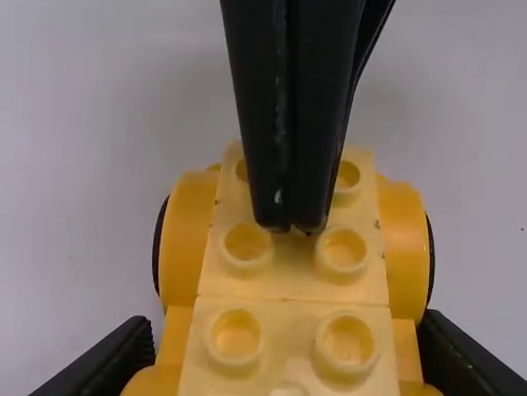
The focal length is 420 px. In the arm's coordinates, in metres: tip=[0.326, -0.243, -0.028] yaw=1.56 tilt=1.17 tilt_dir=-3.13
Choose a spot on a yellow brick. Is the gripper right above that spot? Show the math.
Yellow brick: at (279, 369)
Where the gripper would land: (283, 337)
Gap right in the picture: about 0.000 m
Gap up in the picture: about -0.017 m
Picture right, in the arm's axes = (cos(yaw), sin(yaw)) = (cos(1.56), sin(1.56)) = (0.011, 1.000)
Picture up, in the arm's axes = (-sin(yaw), cos(yaw)) = (-1.000, 0.011)
Move = gap right * picture right + gap up * picture up = 0.000 * (0.011, 1.000) + (-0.017) * (-1.000, 0.011) = (0.017, 0.000) m
Target = tip + move = (0.326, -0.243) + (0.017, 0.000) = (0.343, -0.243) m
Distance to move = sqrt(0.017^2 + 0.000^2) = 0.017 m
Lined up (within 0.02 m)? 0.017 < 0.02, so yes
